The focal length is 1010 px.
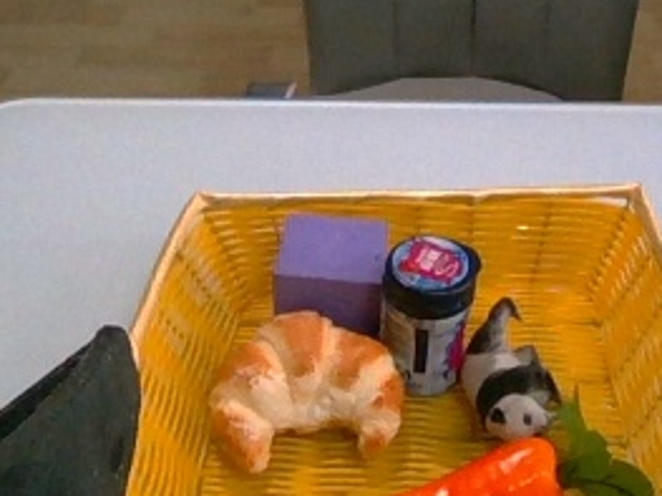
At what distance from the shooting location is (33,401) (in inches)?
3.57

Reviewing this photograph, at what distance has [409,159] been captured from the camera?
773 mm

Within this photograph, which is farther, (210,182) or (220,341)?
(210,182)

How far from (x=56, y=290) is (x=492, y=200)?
28.2 cm

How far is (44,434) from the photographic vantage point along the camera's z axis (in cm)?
8.7

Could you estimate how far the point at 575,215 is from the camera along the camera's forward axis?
591mm

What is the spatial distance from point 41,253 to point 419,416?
0.30m

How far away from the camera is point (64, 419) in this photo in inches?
3.49

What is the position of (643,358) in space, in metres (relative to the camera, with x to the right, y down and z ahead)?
(0.166, 0.059, 0.525)

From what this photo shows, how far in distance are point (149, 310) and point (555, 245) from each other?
24.0cm

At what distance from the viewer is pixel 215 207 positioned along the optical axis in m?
0.61

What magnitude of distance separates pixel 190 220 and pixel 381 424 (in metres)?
0.17

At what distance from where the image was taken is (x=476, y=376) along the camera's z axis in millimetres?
526

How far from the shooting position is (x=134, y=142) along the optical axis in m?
0.82

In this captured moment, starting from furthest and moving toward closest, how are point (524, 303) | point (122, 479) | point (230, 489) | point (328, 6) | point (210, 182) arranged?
point (328, 6), point (210, 182), point (524, 303), point (230, 489), point (122, 479)

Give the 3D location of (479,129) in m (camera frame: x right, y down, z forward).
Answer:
(0.121, -0.096, 0.807)

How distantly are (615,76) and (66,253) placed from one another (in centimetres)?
76.8

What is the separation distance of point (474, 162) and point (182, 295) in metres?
0.29

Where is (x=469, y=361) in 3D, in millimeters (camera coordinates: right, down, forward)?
(74, 59, 534)

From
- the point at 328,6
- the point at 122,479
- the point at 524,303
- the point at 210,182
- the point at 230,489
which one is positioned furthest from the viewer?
the point at 328,6

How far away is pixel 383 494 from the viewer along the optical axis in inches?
19.77

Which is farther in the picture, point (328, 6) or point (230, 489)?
point (328, 6)
